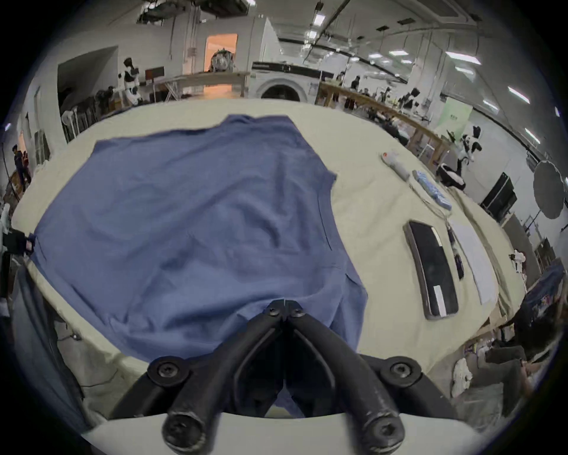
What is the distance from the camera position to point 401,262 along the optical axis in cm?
18.8

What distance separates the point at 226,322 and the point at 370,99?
69.64 inches

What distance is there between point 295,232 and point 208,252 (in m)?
0.102

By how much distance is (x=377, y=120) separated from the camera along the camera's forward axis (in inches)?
187.17

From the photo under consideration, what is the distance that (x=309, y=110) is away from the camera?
0.695m

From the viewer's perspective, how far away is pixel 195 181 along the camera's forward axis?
9.33 inches

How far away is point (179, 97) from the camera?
127.6 centimetres

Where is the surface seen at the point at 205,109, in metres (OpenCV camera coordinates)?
(-0.322, -0.479, 0.528)

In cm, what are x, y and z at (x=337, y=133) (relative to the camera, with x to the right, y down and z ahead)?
(17.7, -31.5, 48.8)

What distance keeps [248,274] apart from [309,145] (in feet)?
1.038

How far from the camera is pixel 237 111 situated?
51.7 cm

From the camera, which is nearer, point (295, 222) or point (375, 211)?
point (295, 222)

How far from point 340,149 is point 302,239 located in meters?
0.317

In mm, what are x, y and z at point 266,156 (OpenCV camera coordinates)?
(-33, -135, 304)

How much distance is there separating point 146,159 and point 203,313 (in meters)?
0.351

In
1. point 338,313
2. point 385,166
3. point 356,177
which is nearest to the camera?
point 338,313

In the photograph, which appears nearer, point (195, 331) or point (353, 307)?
point (195, 331)

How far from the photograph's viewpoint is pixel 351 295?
0.153m

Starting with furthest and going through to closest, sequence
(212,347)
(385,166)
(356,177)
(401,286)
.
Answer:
(385,166) → (356,177) → (401,286) → (212,347)

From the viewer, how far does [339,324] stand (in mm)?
132

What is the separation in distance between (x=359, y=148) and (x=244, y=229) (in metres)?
0.429

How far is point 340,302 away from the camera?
144 millimetres

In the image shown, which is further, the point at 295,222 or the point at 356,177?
the point at 356,177
